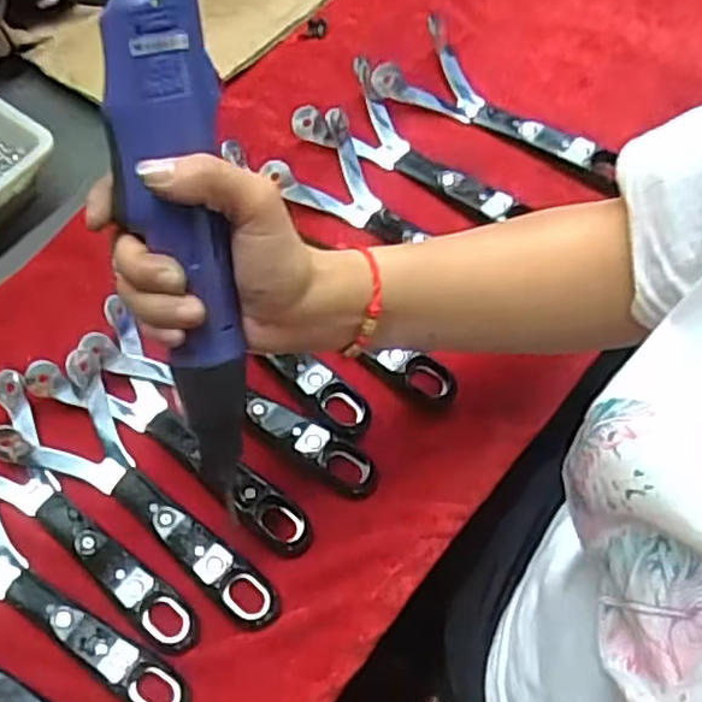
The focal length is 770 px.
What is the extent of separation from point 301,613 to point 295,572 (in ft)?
0.077

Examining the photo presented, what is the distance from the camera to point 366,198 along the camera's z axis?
589mm

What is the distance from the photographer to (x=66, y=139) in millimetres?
607

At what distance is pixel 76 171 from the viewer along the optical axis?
24.27 inches

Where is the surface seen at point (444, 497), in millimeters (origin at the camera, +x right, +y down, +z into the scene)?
(50, 91, 485)

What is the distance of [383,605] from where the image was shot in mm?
453

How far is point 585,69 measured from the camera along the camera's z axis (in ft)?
2.261

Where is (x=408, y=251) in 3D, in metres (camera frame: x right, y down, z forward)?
(0.022, -0.047, 0.405)

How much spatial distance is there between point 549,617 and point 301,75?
17.36 inches

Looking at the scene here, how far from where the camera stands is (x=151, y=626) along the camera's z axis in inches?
16.40

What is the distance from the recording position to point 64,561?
0.428 meters

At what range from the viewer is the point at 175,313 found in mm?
342

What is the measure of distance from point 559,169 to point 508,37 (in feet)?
0.459

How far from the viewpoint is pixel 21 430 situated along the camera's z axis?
0.454 meters

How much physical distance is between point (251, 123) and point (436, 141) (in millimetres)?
142

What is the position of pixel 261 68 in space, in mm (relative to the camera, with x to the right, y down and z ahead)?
(-80, -223, 636)

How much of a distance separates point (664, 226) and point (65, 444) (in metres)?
0.344
